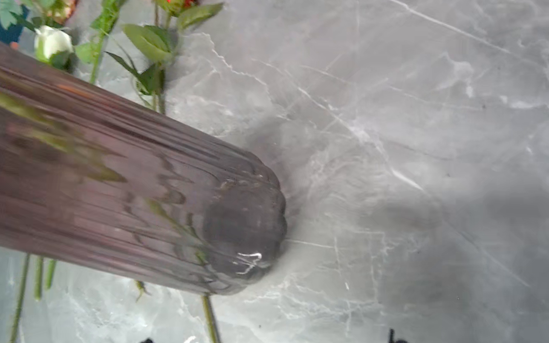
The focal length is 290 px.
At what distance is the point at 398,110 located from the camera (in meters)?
0.209

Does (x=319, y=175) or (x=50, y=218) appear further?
(x=319, y=175)

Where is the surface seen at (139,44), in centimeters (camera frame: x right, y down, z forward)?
(-15.0, -13.2, 32.6)

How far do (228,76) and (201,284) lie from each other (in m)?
0.202

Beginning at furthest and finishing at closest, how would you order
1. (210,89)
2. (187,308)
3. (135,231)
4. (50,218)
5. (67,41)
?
1. (67,41)
2. (210,89)
3. (187,308)
4. (135,231)
5. (50,218)

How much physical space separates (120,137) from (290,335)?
0.158 meters

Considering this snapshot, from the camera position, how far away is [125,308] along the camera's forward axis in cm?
26.6

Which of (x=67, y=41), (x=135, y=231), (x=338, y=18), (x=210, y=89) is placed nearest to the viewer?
(x=135, y=231)

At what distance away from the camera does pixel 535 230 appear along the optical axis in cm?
15.4

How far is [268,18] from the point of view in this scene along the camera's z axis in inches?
11.81

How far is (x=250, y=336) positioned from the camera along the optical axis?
203mm

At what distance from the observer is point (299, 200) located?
0.221 m

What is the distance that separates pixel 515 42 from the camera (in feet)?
0.620

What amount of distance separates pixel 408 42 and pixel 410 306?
6.87 inches

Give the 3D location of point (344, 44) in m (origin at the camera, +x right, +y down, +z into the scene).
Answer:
(0.058, -0.098, 0.248)

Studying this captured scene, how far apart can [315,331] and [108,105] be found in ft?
0.559

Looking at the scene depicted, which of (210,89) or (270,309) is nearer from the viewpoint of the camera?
(270,309)

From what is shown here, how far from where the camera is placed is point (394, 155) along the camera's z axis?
19.9 cm

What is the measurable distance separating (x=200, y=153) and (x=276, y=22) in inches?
7.52

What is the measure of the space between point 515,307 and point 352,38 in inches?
8.06

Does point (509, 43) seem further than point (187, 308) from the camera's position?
No

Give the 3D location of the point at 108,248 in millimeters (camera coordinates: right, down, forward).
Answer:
(-73, 32, 122)

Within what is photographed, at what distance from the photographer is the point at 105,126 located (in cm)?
11.5
